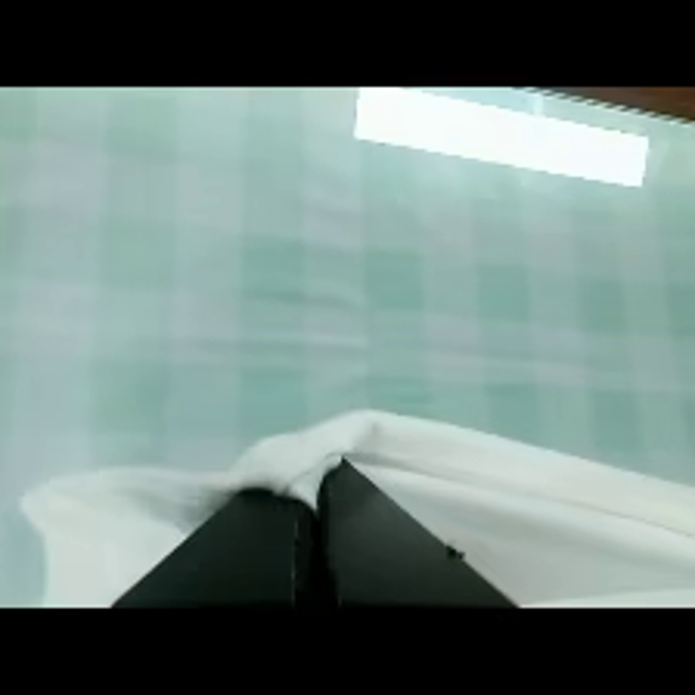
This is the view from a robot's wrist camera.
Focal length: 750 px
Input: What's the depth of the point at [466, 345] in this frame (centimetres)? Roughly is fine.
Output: 47
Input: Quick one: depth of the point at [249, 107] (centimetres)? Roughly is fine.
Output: 46
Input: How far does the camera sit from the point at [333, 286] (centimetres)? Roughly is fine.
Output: 45
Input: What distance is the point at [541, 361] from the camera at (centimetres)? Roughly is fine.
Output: 48
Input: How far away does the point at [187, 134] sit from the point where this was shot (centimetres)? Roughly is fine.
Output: 44
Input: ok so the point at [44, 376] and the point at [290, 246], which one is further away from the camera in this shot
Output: point at [290, 246]
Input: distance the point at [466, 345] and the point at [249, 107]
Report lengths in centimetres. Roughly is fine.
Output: 20
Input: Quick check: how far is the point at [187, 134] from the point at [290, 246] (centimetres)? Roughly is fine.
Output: 9
